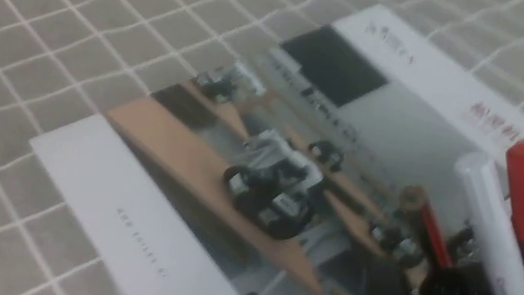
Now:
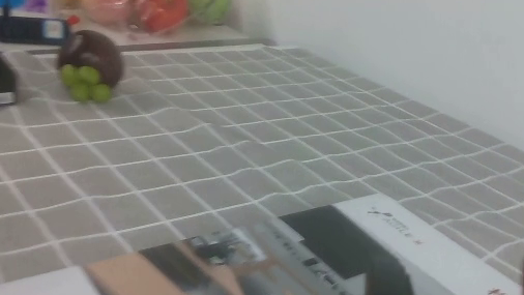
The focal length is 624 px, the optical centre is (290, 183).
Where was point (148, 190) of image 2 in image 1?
[155, 19]
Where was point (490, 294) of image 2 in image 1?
[472, 109]
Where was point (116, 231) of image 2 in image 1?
[130, 67]
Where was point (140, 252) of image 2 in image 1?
[152, 95]
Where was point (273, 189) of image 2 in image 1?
[276, 6]
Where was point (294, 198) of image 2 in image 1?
[297, 13]
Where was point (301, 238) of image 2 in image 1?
[300, 66]
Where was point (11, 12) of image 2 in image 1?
out of view
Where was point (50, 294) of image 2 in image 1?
[80, 143]
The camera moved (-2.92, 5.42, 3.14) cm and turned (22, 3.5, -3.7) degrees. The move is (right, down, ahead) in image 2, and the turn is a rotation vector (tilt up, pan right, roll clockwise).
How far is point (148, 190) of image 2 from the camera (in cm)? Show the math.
In image 1: (155, 19)
Lens distortion: small
Corrected for the turn = (155, 19) rotated by (-22, -3.5, 3.7) degrees = (122, 252)
Disparity in y = 252 - 190 = 62 px
Pixels from centre = 252 - 183 = 69 px
Depth = (focal length · move down - pixels from centre · move ahead) / disparity = (624 · 5.42 - 69 · 3.14) / 62 = (3382.08 - 216.66) / 62 = 3165.42 / 62 = 51.1 cm
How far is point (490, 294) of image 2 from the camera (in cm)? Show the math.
In image 1: (472, 109)
Lens distortion: small
Corrected for the turn = (472, 109) rotated by (-22, -3.5, 3.7) degrees = (433, 363)
Disparity in y = 363 - 294 = 69 px
Pixels from centre = 363 - 183 = 180 px
Depth = (focal length · move down - pixels from centre · move ahead) / disparity = (624 · 5.42 - 180 · 3.14) / 69 = (3382.08 - 565.2) / 69 = 2816.88 / 69 = 40.8 cm
